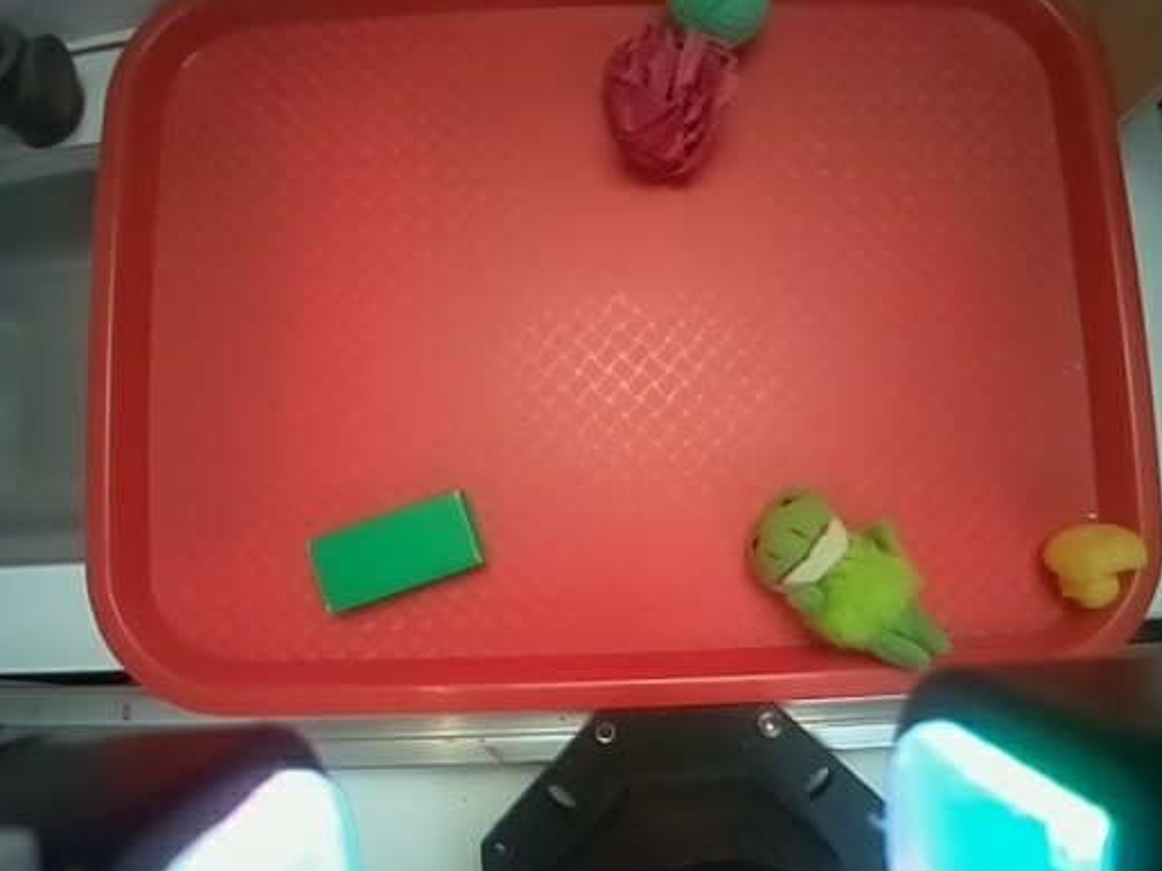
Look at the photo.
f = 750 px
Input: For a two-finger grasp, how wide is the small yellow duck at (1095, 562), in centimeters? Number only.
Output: 3.5
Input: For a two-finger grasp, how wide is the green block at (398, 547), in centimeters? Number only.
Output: 3.0
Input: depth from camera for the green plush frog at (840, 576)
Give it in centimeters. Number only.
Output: 26.8
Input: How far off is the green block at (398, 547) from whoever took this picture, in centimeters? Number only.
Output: 27.7
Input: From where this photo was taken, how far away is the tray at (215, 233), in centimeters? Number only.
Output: 29.0
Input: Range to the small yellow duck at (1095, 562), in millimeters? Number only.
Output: 276
